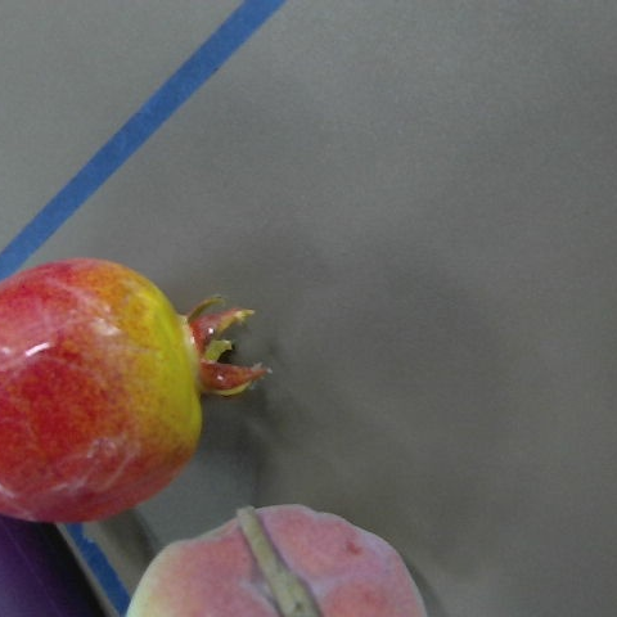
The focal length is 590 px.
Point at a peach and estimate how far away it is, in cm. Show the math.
Position in the image: (306, 571)
Edge pixels: (153, 561), (402, 561)
Size in the image = 402 − 153 = 249 px
Actual size ≈ 6.9 cm
Depth = focal length × actual size / size in the image = 590 × 6.9 / 249 = 16.3 cm
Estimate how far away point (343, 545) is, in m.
0.161
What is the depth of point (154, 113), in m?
0.205
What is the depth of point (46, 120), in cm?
22.0
